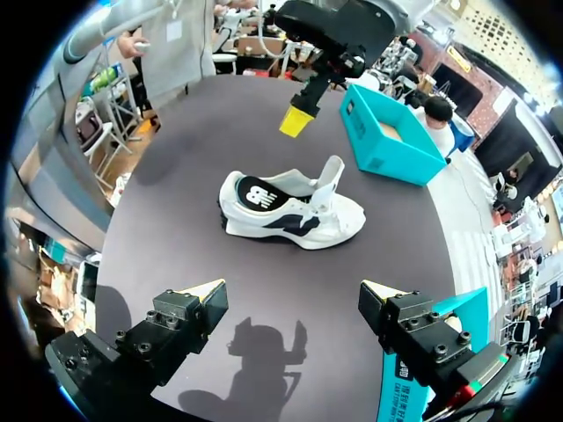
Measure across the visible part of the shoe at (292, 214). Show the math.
Physical size ~ 13.4 cm
Opposite edges: (285, 172), (297, 243)
Size in the image = sqrt((297 - 285)**2 + (243 - 172)**2) = 72 px
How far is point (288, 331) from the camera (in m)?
0.28
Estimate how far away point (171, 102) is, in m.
0.63
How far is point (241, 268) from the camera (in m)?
0.32
